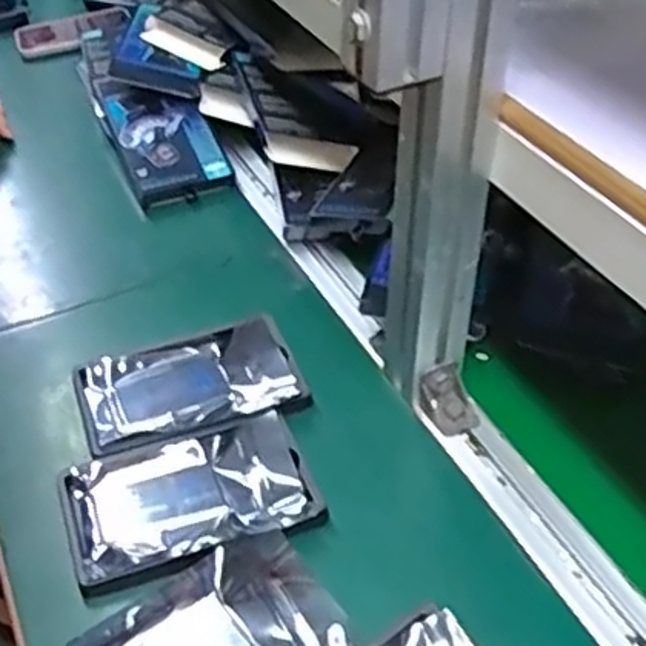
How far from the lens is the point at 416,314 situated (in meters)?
0.583

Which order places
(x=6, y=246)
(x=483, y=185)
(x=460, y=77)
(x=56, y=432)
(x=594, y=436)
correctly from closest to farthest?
(x=460, y=77) → (x=483, y=185) → (x=56, y=432) → (x=594, y=436) → (x=6, y=246)

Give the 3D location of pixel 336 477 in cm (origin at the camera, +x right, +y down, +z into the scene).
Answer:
(0.8, 10.8, 62.2)

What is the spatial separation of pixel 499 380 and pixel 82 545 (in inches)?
12.85

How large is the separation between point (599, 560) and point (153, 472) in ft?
0.921

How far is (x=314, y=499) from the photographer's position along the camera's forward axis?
562 millimetres

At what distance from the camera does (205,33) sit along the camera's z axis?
89.1cm

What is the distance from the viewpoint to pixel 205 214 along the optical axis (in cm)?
80.3

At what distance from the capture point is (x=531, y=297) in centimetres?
67.7

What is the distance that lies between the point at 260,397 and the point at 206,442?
0.051 m

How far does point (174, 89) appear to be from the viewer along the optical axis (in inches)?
34.18

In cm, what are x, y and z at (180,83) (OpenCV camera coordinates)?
(-14.4, -24.0, 86.8)

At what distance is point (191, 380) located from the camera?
630mm

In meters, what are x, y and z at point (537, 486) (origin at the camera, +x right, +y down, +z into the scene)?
(0.136, 0.106, 0.591)

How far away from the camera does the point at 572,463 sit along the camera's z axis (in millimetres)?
679

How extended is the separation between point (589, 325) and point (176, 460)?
317 millimetres

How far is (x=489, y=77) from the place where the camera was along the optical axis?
48.4 centimetres

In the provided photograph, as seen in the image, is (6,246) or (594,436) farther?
(6,246)

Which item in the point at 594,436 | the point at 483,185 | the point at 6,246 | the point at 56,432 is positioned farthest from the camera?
the point at 6,246

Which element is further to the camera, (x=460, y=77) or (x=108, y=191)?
(x=108, y=191)

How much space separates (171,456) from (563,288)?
32.2 cm

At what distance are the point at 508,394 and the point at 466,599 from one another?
0.520ft

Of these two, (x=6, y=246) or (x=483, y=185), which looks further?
(x=6, y=246)
